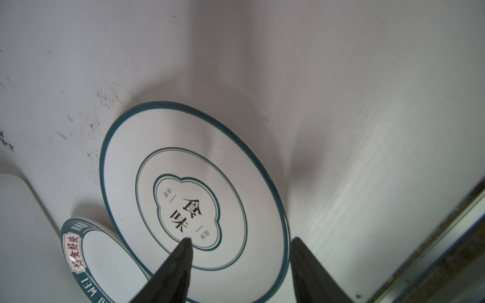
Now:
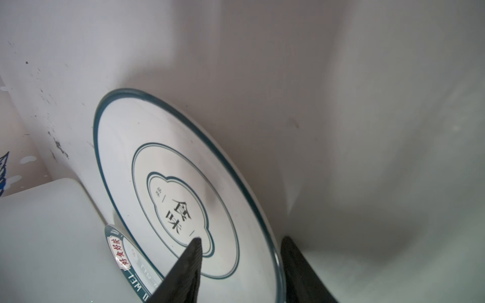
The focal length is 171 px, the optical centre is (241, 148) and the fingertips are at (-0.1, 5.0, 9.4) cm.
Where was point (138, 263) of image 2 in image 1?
[100, 264]
